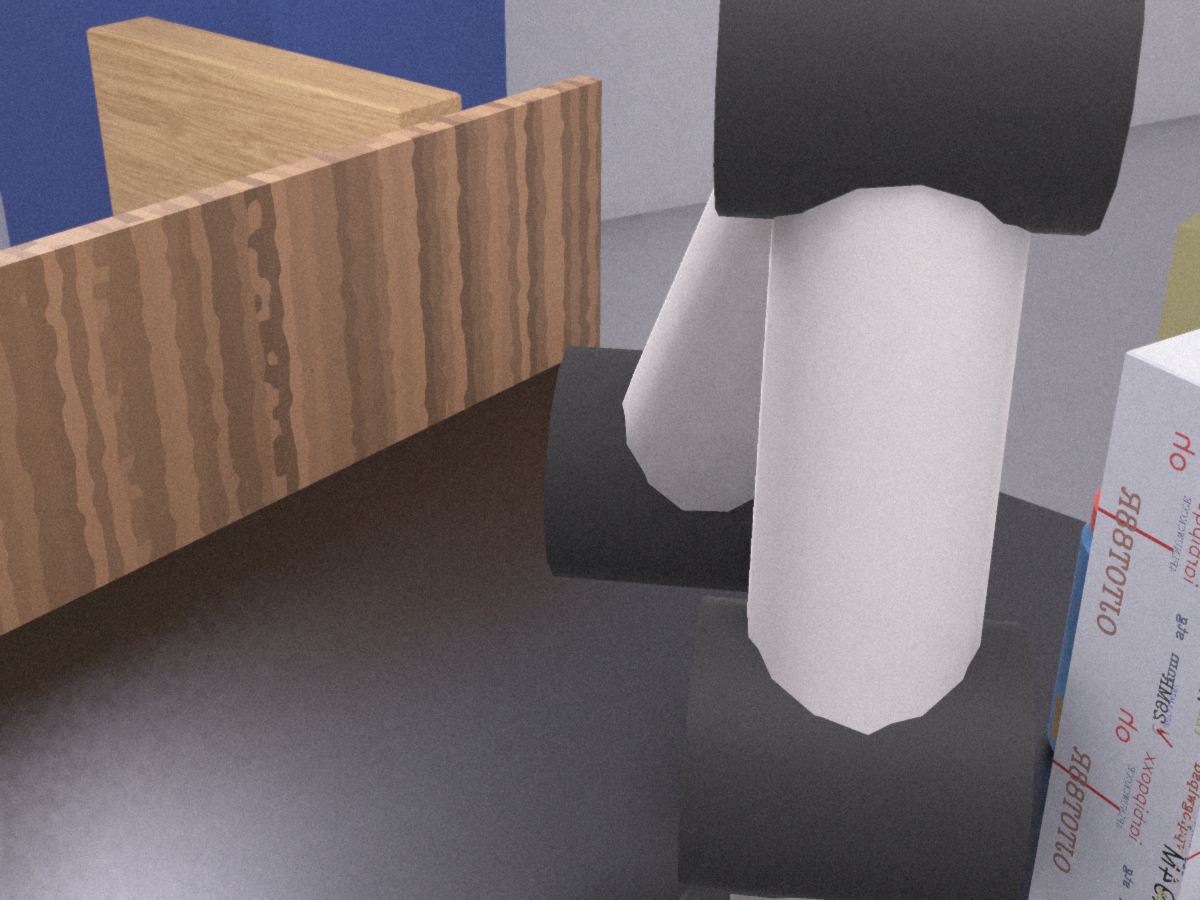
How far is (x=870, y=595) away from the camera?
19.14 inches

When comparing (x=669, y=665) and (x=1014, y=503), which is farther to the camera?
(x=1014, y=503)

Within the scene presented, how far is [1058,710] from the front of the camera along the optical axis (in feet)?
2.450

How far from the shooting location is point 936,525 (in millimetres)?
479

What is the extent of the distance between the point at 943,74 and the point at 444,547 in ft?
1.847

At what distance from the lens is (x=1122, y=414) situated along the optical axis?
473 mm

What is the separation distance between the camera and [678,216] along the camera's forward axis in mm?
3675

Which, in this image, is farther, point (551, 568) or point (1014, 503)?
point (1014, 503)

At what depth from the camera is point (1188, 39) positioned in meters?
4.309

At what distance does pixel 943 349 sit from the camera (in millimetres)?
459

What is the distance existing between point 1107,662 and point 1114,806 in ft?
0.168

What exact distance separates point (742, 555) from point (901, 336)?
20.3 cm

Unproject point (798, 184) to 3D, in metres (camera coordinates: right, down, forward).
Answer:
(0.056, -0.075, 0.447)

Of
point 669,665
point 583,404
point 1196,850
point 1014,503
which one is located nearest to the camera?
point 1196,850

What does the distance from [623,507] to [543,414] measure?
0.448 meters

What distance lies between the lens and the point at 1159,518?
470 millimetres

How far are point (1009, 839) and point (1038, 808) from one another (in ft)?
0.807

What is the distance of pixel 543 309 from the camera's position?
112.2 centimetres

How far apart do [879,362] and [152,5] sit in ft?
6.729

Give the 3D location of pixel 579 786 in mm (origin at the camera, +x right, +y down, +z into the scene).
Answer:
(-10, 158, 740)

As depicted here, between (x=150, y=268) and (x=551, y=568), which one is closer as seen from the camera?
(x=551, y=568)

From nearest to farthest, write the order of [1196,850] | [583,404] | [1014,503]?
[1196,850] → [583,404] → [1014,503]

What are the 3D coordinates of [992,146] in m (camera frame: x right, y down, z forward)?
(0.106, -0.082, 0.427)
